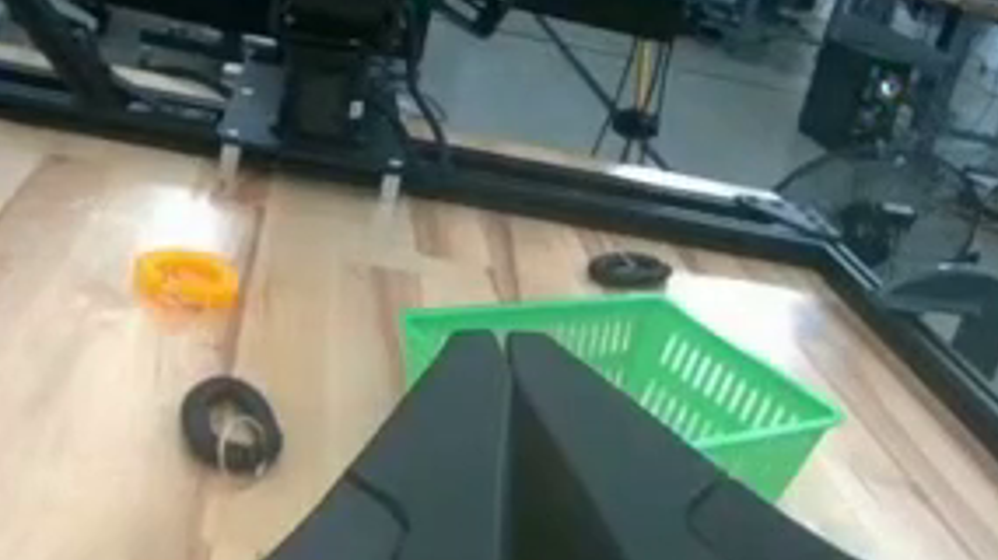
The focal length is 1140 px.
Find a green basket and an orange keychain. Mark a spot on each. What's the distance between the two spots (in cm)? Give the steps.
Green basket: pixel (667, 358), depth ≈ 52.2 cm
Orange keychain: pixel (176, 274), depth ≈ 57.2 cm
Difference across the image ≈ 23.8 cm
Depth difference = 57.2 − 52.2 = 5.0 cm
Distance = √(difference across the image² + depth difference²) = √(23.8² + 5.0²) = 24.3 cm
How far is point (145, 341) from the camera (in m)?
0.51
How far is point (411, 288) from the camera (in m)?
0.63
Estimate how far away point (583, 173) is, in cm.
84.2
